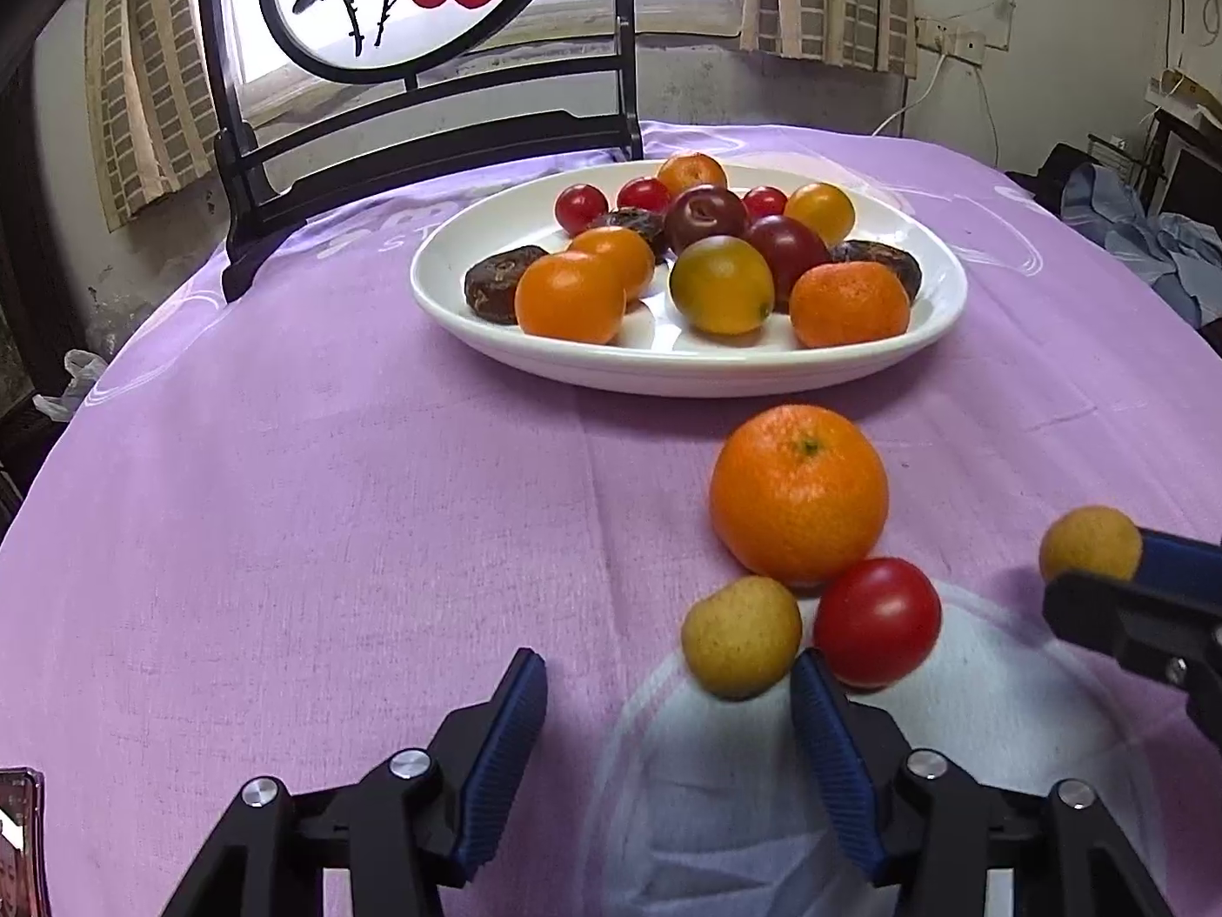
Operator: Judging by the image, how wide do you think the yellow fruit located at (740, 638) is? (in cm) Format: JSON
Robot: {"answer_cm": 2.7}
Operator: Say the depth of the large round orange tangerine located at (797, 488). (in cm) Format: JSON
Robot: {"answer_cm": 11.4}
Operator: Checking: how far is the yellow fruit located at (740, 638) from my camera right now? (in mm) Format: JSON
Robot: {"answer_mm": 109}
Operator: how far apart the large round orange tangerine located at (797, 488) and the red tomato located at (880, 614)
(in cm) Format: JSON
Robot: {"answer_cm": 3.3}
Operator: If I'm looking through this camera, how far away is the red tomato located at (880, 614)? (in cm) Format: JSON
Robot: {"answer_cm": 10.5}
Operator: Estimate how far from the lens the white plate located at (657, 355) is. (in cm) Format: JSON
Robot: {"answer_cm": 14.0}
